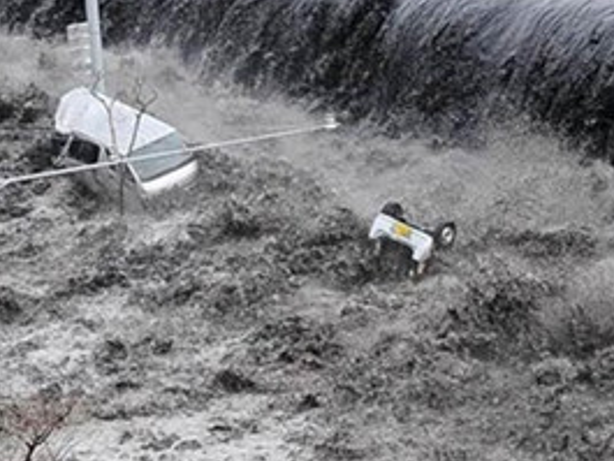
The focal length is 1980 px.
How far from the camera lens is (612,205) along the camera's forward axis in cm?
2996

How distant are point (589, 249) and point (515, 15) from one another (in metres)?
7.83

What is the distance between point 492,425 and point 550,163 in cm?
883

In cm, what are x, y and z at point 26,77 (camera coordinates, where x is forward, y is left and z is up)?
(4044, 568, 311)

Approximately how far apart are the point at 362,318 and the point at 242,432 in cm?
343

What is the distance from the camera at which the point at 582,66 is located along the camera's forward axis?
3293 centimetres

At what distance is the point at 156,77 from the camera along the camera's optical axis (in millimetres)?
39772

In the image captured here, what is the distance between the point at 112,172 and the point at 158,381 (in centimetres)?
716

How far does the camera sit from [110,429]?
24821mm

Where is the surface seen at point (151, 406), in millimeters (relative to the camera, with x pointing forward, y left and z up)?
(25390, 1969, -2236)

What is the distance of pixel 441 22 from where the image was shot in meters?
36.1

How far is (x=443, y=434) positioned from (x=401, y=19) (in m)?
14.6

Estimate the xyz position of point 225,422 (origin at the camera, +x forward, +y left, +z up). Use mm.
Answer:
(24776, 1004, -2387)

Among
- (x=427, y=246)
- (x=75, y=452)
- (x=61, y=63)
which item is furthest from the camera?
(x=61, y=63)

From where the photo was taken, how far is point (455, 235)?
2923 centimetres

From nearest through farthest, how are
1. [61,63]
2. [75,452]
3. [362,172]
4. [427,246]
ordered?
[75,452] → [427,246] → [362,172] → [61,63]

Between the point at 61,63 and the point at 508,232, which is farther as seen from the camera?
the point at 61,63

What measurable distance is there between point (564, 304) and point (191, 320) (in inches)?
214

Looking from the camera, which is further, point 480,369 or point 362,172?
point 362,172

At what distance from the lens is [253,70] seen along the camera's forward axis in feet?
128

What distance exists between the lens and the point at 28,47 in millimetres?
43593

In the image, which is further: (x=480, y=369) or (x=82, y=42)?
(x=82, y=42)

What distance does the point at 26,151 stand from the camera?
36177mm
